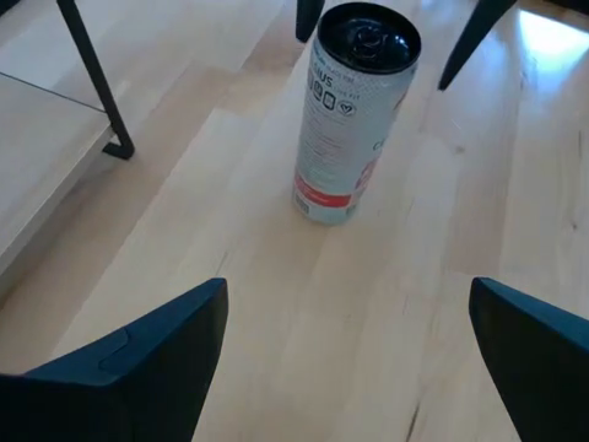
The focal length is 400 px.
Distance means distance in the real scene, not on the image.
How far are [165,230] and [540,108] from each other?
1.312 feet

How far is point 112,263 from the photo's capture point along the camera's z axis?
11.61 inches

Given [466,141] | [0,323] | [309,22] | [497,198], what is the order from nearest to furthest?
[309,22]
[0,323]
[497,198]
[466,141]

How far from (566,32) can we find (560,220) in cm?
29.2

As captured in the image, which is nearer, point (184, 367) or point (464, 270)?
point (184, 367)

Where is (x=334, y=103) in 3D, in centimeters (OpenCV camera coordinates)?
(2.2, -6.4, 21.9)

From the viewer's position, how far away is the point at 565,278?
321mm

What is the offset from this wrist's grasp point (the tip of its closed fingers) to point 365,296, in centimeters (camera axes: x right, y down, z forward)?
(4.0, 3.7, 19.1)

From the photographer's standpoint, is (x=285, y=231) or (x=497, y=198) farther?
(x=497, y=198)

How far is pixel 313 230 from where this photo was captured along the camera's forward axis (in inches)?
12.68

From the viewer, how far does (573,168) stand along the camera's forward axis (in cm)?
37.9

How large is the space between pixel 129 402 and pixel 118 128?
0.286m

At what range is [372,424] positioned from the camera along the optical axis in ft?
0.846

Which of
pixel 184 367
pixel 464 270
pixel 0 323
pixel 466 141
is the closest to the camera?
pixel 184 367

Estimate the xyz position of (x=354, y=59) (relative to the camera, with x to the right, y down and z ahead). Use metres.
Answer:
(0.030, -0.082, 0.201)

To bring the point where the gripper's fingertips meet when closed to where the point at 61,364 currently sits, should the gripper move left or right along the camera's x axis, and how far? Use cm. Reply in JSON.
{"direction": "left", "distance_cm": 5.0}

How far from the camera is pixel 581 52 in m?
0.470

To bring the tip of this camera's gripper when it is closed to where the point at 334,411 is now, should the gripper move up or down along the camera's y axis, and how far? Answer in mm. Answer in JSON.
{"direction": "down", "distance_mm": 106}

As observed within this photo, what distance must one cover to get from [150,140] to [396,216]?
22.3 centimetres

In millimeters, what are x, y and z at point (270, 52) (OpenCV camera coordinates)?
(-25, -176, 416)

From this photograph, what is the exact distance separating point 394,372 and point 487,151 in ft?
0.769

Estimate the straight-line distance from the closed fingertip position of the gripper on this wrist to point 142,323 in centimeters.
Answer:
5.3

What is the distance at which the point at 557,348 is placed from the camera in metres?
0.070

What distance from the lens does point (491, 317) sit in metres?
0.091

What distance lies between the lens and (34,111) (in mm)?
297

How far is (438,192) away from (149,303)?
25.6cm
